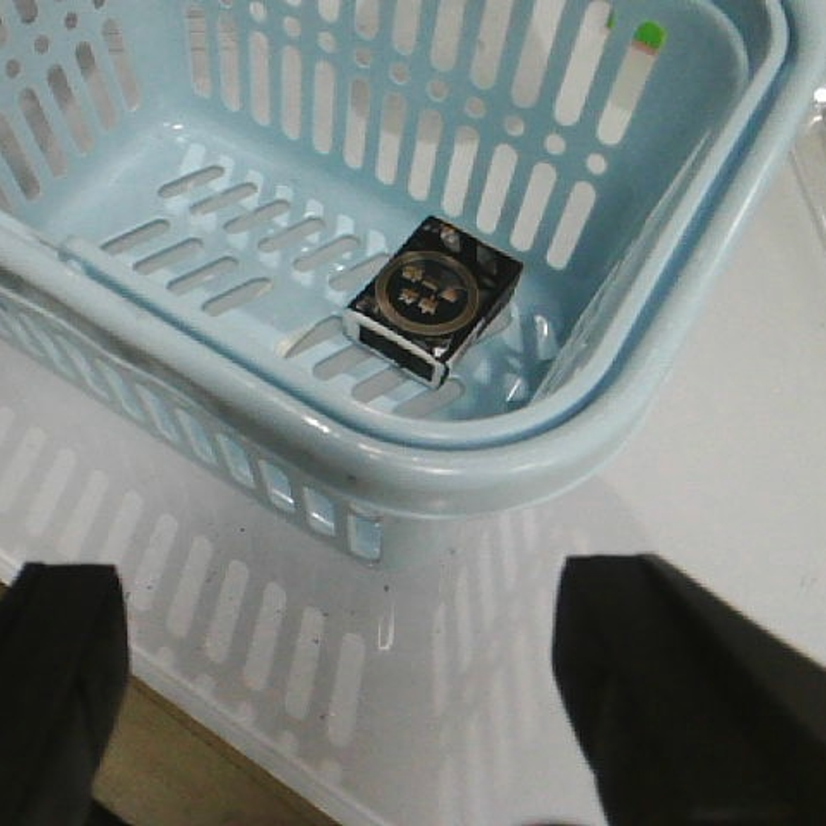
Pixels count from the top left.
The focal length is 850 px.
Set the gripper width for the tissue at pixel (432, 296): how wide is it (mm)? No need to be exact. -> 74 mm
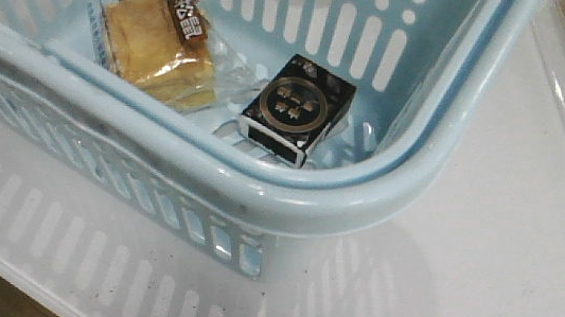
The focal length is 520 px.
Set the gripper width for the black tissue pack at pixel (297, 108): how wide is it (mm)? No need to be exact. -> 74 mm
